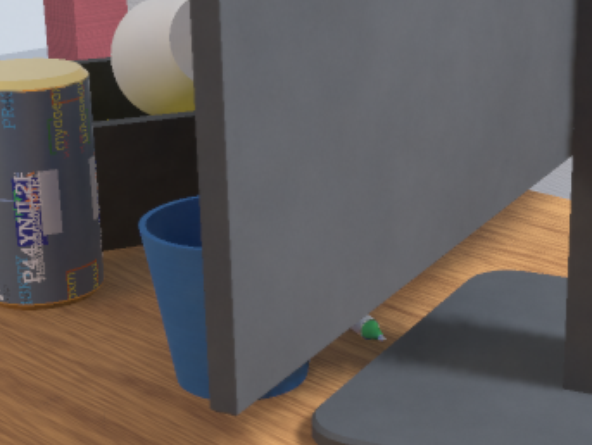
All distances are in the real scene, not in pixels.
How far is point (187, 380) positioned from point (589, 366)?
0.179 metres

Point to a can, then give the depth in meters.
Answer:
(31, 181), 0.701 meters

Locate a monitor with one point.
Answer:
(447,68)

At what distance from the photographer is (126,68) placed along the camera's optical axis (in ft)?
3.077

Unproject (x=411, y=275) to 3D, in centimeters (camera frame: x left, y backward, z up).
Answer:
(-3.6, -42.8, -1.6)

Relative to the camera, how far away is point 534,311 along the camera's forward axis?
2.226 feet

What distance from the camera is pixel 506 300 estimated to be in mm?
693

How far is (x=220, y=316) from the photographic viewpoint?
334 mm

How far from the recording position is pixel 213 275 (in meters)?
0.332

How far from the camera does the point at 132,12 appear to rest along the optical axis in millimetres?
954

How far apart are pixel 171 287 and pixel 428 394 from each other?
0.395ft

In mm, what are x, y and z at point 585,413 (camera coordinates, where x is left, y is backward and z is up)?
(-121, -568, -80)

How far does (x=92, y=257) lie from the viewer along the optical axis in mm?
734

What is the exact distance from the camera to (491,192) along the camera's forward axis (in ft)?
1.583

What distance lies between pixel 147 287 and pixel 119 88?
0.886 feet
